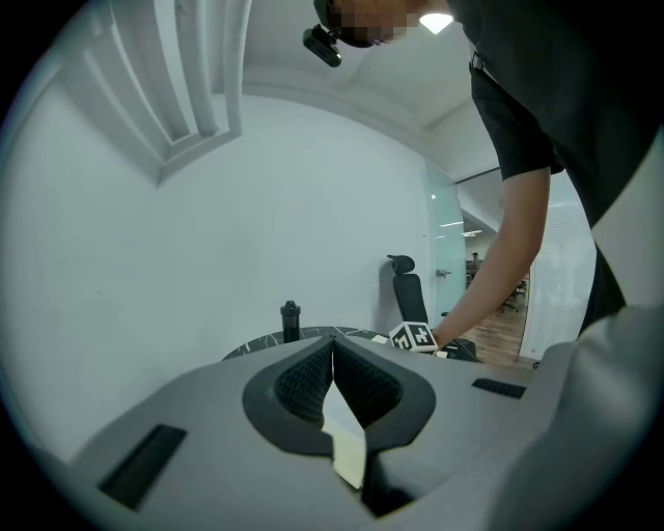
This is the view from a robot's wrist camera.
Weighing the spot at (431,281) against the spot at (378,269) for camera distance, the nearer is the spot at (378,269).
The spot at (302,166) lies at roughly 97.9 centimeters from the camera.
By my estimate, the spot at (330,149) is 106.4 centimeters from the camera.
distance from the spot at (431,281) to the spot at (245,266) is roughly 170.0 centimeters
Depth comparison of the spot at (245,266) and the spot at (367,384): the farther is the spot at (245,266).
Along the camera's viewing axis, the spot at (397,143) is 137.8 centimeters out.
Going straight from the spot at (330,149) to the spot at (397,143) covers 88.4 centimeters.
